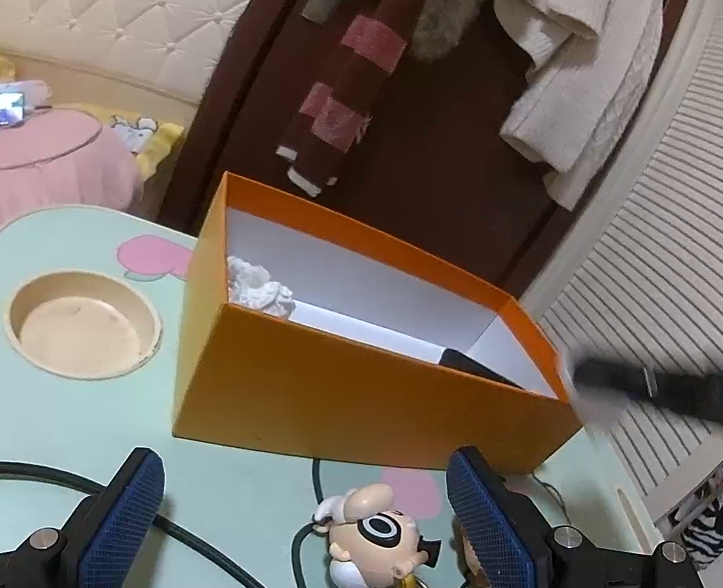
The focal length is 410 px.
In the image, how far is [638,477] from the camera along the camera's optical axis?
0.52m

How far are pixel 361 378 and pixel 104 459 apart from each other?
9.6 cm

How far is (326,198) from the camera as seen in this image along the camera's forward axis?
2.549 ft

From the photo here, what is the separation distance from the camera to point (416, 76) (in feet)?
2.23

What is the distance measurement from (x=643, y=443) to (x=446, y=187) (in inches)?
23.57

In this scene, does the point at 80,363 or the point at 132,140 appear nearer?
the point at 80,363

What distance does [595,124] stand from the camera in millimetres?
642

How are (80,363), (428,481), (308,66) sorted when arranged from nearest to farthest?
(80,363), (428,481), (308,66)

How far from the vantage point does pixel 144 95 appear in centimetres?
61.3

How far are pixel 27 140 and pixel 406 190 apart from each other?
2.194 ft

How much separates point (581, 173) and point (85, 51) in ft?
3.16

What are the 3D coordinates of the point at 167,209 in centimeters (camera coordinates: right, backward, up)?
(-36.8, -72.4, 17.3)

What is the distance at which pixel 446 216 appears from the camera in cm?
82.9

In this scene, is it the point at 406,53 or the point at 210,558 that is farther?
the point at 406,53

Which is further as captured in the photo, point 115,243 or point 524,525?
point 115,243

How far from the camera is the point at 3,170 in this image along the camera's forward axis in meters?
0.34

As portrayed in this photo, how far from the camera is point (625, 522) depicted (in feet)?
0.89

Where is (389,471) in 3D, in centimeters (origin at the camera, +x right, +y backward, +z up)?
(1.5, -18.3, -8.4)

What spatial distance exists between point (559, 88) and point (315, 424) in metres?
0.78

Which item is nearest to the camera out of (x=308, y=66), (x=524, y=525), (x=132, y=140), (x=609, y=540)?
(x=524, y=525)

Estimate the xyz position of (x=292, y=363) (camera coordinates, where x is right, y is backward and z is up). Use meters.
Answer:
(-0.022, -0.132, -0.023)

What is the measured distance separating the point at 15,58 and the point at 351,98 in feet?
2.23

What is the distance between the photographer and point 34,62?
515 mm
